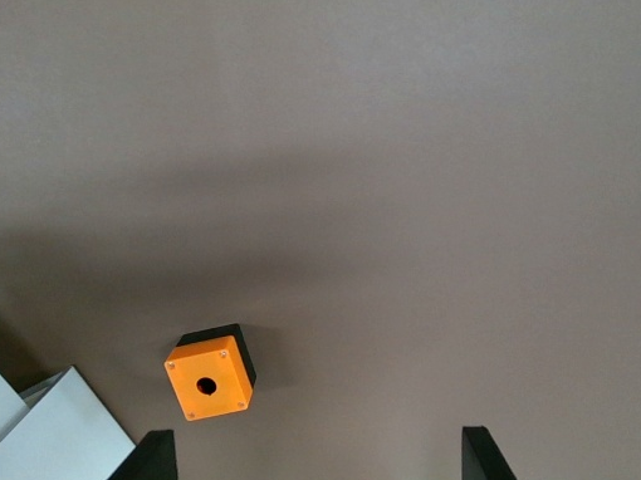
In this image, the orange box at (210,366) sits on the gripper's left.
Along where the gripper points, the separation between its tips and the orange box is 35cm.
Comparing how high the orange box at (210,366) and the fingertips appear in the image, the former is higher.
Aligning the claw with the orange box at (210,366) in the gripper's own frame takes 14cm to the left and 10cm down.
